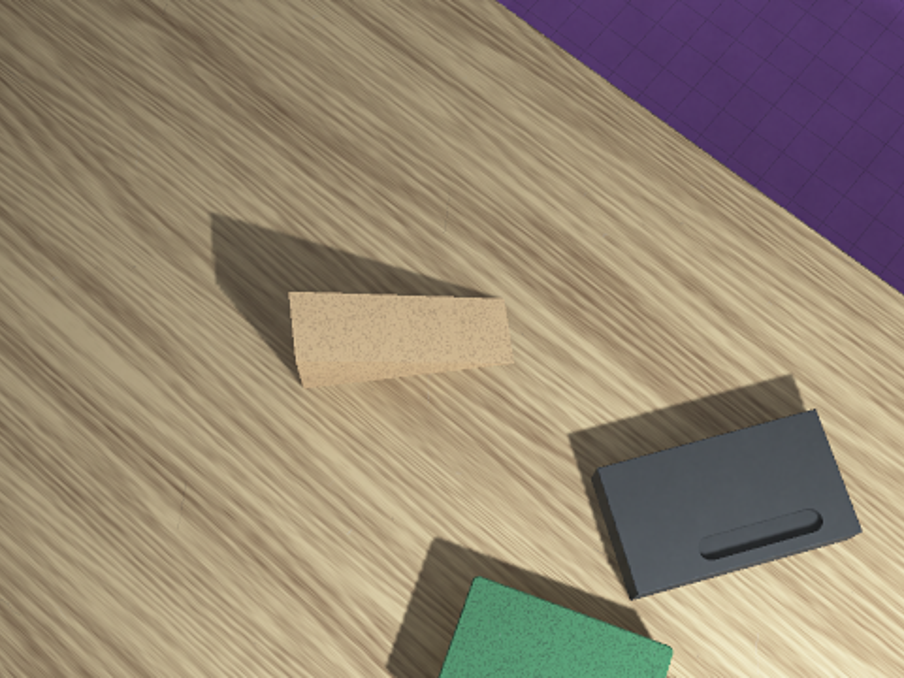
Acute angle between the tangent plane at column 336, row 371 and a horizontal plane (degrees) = 90
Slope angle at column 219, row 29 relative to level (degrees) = 0
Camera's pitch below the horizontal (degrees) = 72
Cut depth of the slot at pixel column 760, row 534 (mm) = 6
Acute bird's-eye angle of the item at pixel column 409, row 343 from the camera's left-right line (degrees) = 8
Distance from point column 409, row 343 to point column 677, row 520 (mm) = 180
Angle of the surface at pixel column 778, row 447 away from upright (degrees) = 90
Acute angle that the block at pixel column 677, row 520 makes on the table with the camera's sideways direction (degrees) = 16
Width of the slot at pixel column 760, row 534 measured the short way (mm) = 13
